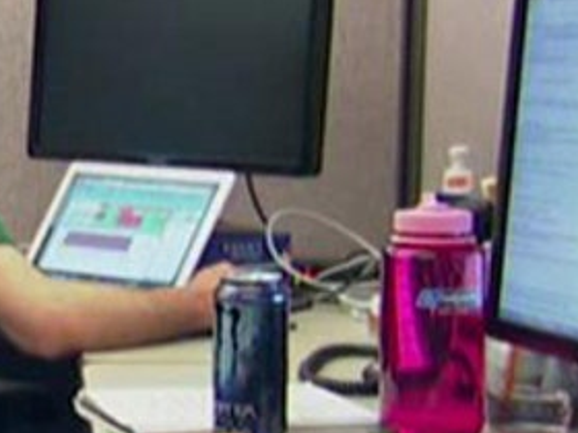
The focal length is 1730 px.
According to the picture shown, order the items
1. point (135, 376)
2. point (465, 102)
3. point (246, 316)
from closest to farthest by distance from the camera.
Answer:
point (246, 316)
point (135, 376)
point (465, 102)

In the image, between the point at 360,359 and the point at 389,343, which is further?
the point at 360,359

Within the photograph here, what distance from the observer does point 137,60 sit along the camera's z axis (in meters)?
2.29

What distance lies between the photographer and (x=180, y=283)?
2.05m

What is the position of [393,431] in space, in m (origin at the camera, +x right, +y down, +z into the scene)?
(0.08, 0.18, 1.44)

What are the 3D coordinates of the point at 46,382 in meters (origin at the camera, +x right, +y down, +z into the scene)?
(-0.32, 0.22, 2.24)

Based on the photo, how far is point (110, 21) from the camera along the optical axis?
2315 mm

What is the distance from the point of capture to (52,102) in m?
2.37

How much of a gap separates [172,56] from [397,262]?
0.91 m

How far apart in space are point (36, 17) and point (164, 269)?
50 cm

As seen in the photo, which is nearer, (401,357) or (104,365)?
(401,357)

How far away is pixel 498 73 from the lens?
7.22 ft

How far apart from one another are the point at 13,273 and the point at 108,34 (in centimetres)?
55

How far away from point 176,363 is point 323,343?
17cm

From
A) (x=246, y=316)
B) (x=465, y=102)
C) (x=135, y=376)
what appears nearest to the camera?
(x=246, y=316)

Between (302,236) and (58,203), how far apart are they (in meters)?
0.42

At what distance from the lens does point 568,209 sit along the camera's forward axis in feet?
4.42

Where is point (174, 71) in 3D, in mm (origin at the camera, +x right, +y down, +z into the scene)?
(-149, -190, 2257)

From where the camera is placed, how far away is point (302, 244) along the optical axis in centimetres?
255

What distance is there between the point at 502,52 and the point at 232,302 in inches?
36.4

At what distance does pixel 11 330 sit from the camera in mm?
1871

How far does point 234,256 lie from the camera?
7.08 ft
